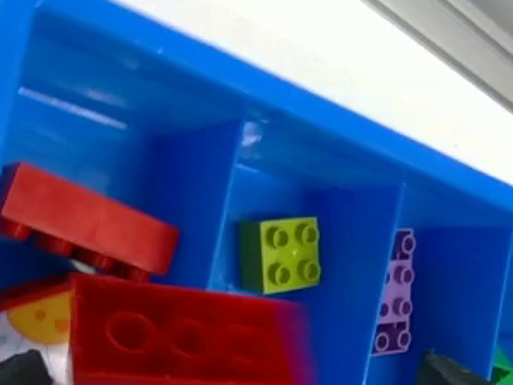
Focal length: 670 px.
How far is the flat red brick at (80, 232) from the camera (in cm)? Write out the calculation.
True span ~ 2.5 cm
Edges: (72, 256), (96, 192)
Span in the image = sqrt((96 - 72)**2 + (256 - 192)**2) = 68 px
Depth = focal length * true span / span in the image = 670 * 2.5 / 68 = 24.6 cm
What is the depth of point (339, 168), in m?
0.274
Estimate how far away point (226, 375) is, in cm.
16.8
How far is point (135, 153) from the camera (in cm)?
27.2
